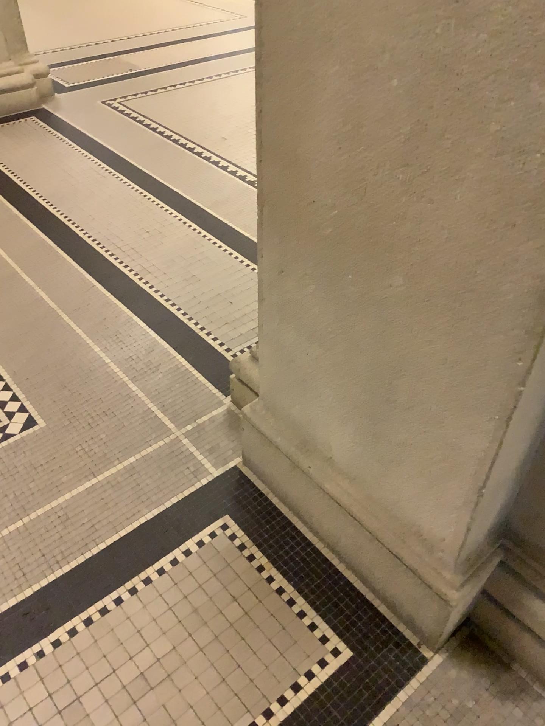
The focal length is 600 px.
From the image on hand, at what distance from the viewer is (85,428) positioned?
187 centimetres

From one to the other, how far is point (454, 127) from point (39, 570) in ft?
4.49

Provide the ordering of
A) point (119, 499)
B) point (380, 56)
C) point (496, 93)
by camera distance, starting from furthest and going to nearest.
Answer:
point (119, 499)
point (380, 56)
point (496, 93)

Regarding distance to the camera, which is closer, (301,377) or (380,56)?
(380,56)

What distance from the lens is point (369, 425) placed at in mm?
1249

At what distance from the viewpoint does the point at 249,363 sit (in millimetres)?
1832

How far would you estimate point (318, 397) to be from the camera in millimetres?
1355

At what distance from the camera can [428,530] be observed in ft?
4.04

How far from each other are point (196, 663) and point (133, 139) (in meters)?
3.17

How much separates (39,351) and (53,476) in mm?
598

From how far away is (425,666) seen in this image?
1.35 m

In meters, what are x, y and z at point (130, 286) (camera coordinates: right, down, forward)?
(-0.58, -0.28, 2.48)

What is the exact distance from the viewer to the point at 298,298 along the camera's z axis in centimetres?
126

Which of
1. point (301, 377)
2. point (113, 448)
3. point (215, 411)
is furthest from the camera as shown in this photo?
point (215, 411)

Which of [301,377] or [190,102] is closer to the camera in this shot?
[301,377]

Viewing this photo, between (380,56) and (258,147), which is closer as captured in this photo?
(380,56)

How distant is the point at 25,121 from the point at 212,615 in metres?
3.59

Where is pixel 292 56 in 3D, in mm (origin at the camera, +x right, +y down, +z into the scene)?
(34, -483, 975)

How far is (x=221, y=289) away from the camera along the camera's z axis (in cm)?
246

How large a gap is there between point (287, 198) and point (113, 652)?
106 centimetres

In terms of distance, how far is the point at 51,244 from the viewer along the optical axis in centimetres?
274

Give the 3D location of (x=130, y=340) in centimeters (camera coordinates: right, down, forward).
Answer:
(-52, -5, 221)

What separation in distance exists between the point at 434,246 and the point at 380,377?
0.32 meters
